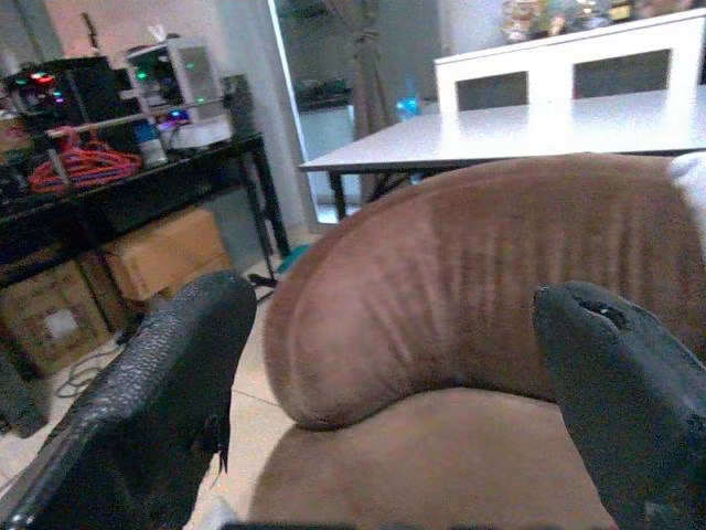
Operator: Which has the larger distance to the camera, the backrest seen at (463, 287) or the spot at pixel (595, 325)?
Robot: The backrest seen at (463, 287).
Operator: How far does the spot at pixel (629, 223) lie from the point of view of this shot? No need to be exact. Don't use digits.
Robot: Sixty-two centimetres.
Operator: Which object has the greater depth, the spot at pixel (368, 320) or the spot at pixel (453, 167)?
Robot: The spot at pixel (453, 167).
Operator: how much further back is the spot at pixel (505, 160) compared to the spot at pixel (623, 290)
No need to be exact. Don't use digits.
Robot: Eighteen centimetres.
